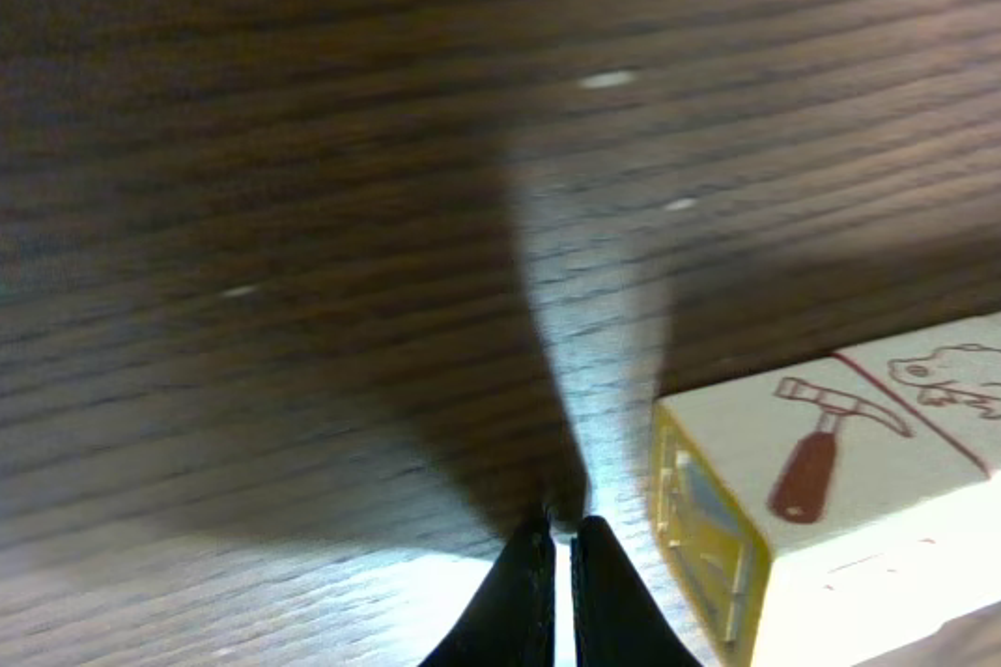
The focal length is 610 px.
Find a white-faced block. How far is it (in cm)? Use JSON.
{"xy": [817, 492], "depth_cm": 7.1}
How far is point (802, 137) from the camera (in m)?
0.07
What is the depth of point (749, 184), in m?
0.08
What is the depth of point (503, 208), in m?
0.07
